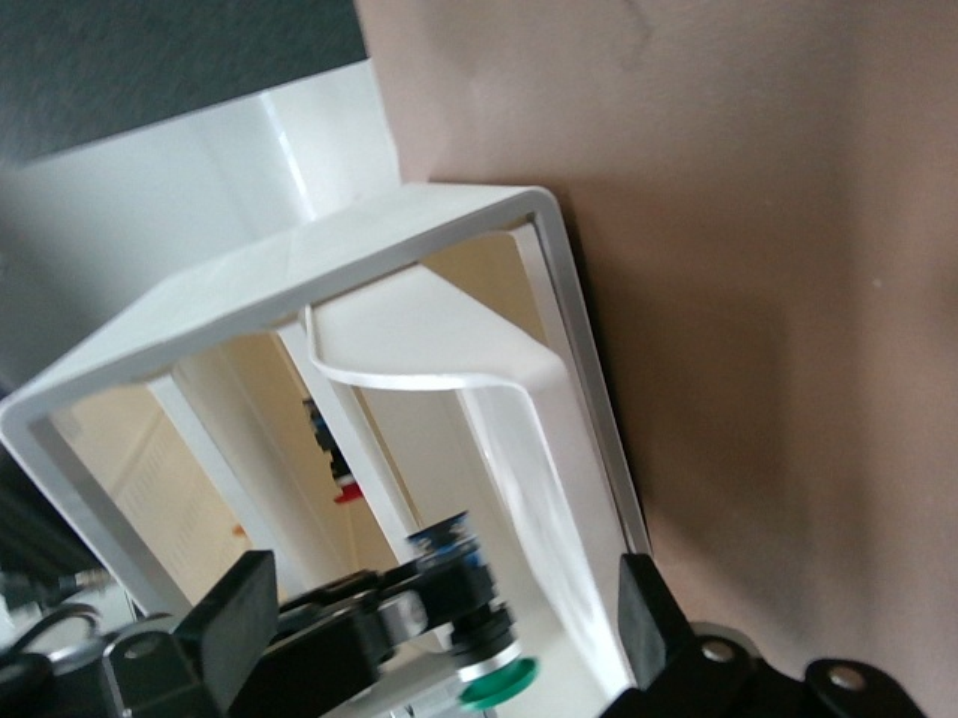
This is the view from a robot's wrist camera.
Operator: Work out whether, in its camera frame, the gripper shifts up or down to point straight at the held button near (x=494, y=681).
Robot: down
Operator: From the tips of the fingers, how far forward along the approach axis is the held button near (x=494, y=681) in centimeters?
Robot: 8.0 cm
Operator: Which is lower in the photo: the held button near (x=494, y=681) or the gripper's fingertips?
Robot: the held button near (x=494, y=681)
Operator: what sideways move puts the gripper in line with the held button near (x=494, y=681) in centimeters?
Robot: 1.5 cm to the right
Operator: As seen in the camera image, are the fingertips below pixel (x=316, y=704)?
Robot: no
